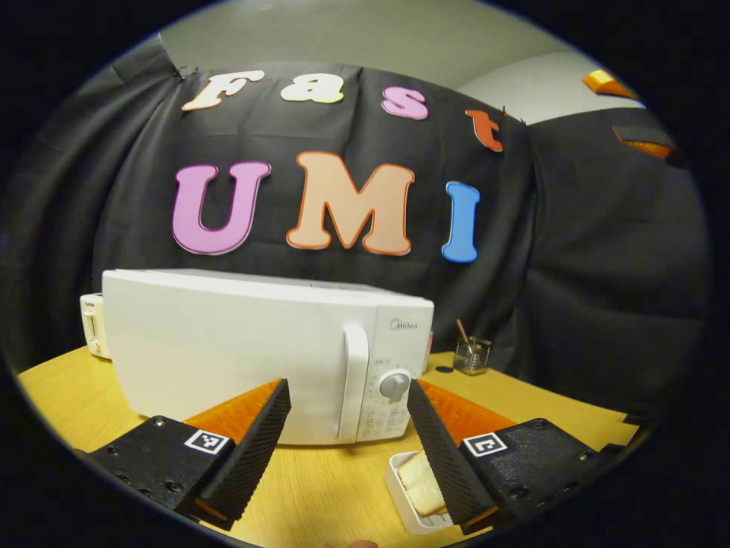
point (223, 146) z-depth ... 53.6 cm
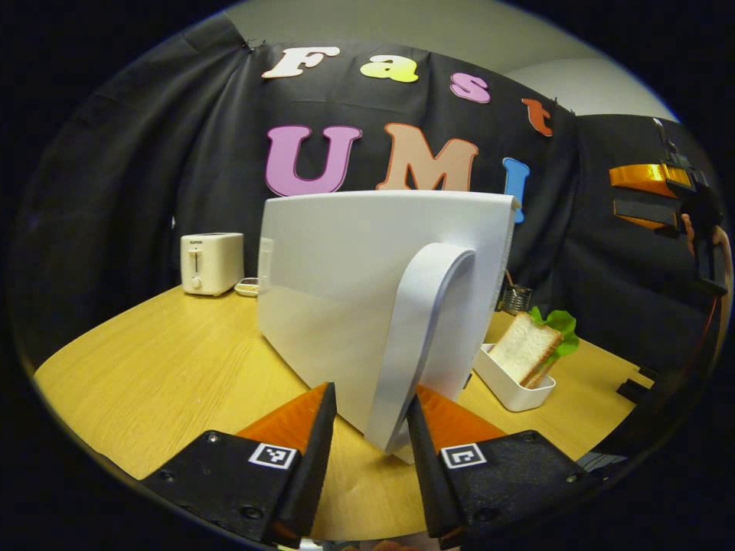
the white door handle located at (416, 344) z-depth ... 11.0 cm
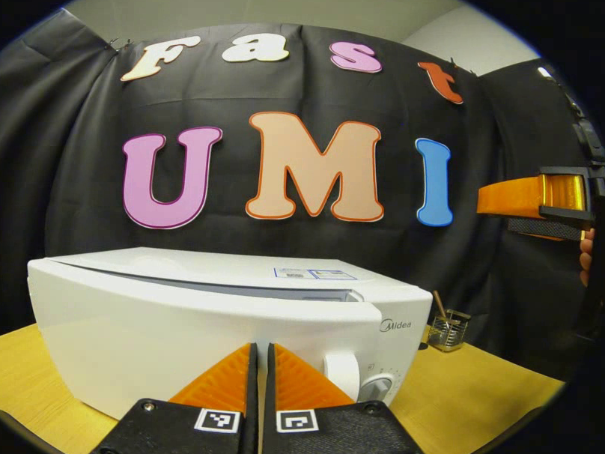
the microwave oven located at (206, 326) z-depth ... 12.5 cm
